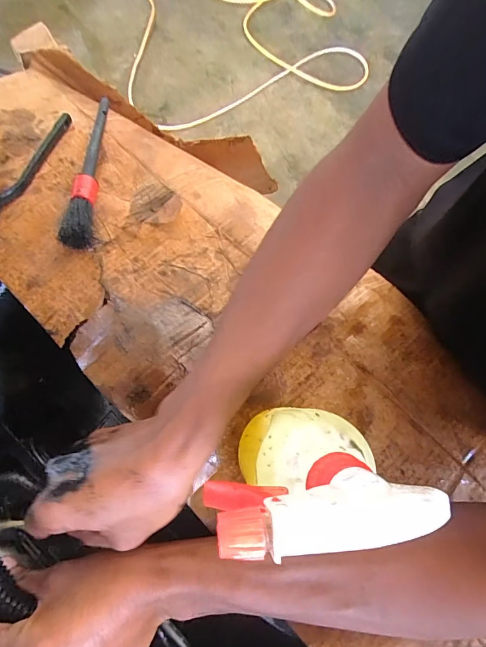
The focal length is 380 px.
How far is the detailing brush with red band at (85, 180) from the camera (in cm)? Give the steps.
Opposite edges: (102, 98), (85, 250)
True size ≈ 16.4 cm
Size in the image = sqrt((102 - 85)^2 + (250 - 98)^2) = 153 px
Distance from the camera = focal length * true size / size in the image = 380 * 16.4 / 153 = 40.7 cm
